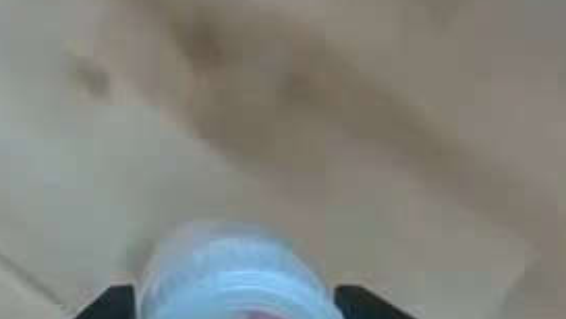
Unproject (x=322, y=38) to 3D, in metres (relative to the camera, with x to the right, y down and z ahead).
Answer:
(0.014, -0.047, 0.275)

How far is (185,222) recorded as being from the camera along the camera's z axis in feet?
0.871

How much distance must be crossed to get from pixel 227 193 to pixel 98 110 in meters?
0.062

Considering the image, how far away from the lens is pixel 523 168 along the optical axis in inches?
10.68

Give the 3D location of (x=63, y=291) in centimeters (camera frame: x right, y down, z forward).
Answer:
(-8.9, 5.3, 26.1)

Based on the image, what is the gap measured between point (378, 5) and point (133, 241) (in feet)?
0.438

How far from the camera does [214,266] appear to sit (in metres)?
0.095

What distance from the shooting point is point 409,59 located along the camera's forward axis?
27.5 cm

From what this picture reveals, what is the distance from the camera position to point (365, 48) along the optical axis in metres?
0.275

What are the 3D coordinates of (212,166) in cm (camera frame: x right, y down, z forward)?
(-2.9, 0.3, 26.8)

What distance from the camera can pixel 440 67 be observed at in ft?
0.901

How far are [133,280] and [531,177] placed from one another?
0.158 m

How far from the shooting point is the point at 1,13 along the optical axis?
10.74 inches

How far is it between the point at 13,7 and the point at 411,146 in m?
0.170

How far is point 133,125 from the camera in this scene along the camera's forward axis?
0.883 ft

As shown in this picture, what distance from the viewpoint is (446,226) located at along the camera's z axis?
268 mm

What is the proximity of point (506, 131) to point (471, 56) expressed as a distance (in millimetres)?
32
